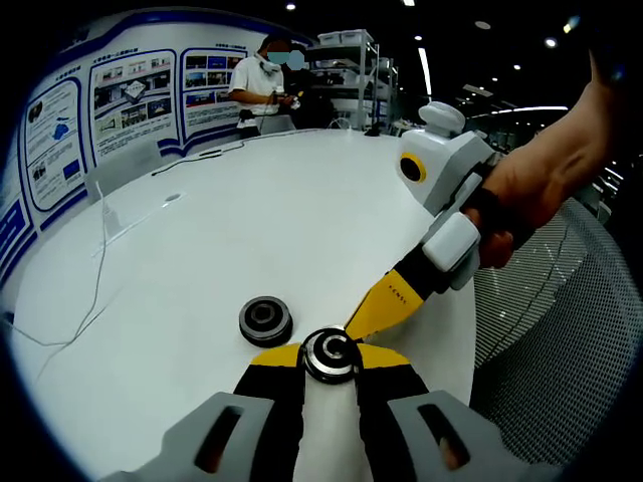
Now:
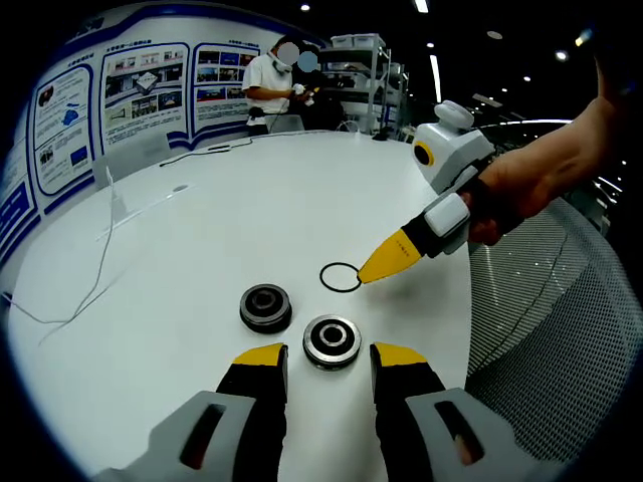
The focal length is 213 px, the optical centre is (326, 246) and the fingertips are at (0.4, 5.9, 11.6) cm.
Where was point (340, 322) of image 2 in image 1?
[343, 333]
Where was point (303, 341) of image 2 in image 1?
[306, 355]
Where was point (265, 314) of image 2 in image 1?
[265, 329]
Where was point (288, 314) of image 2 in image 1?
[289, 328]
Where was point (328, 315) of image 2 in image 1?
[330, 326]
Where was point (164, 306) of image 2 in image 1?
[162, 323]
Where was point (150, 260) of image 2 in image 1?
[146, 276]
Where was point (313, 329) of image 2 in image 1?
[316, 342]
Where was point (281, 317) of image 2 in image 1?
[282, 331]
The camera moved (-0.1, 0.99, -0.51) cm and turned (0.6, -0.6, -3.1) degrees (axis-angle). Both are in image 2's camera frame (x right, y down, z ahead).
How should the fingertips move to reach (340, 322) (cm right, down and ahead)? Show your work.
Match in image 1: (343, 333)
Lens distortion: too large to triangulate
Estimated depth ≈ 15.4 cm
Right of the camera ≈ 1.1 cm
Down from the camera ≈ 5.7 cm
Offset = (right, down, depth) - fingertips = (1.1, 5.7, 15.4) - (0.4, 5.9, 11.6) = (0.7, -0.2, 3.8) cm
Between the fingers? no
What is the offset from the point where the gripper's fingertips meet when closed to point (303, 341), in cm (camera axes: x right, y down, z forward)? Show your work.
Match in image 1: (306, 355)
Lens distortion: too large to triangulate
Estimated depth ≈ 14.2 cm
Right of the camera ≈ -1.6 cm
Down from the camera ≈ 6.9 cm
Offset = (right, down, depth) - fingertips = (-1.6, 6.9, 14.2) - (0.4, 5.9, 11.6) = (-2.0, 1.0, 2.6) cm
Between the fingers? no
